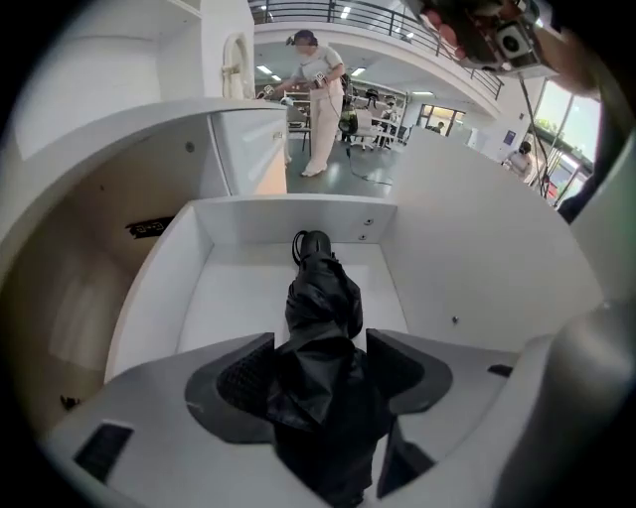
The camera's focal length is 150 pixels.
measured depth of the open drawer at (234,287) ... 18 centimeters
